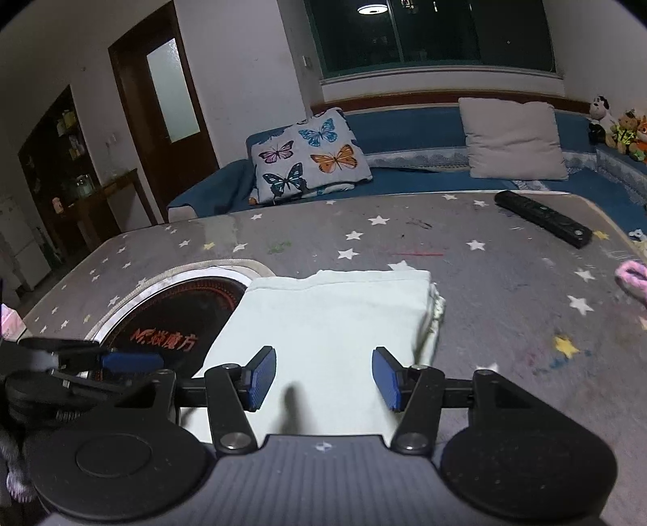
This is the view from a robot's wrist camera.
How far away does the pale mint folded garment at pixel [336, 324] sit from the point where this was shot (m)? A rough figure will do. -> 0.22 metres, roughly.
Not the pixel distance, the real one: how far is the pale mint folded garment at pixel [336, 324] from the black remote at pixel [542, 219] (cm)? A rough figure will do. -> Somewhere around 31 centimetres.
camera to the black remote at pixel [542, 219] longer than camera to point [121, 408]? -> yes
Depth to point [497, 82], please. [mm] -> Its depth is about 1664 millimetres.
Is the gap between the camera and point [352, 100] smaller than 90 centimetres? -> no
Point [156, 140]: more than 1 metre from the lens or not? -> yes
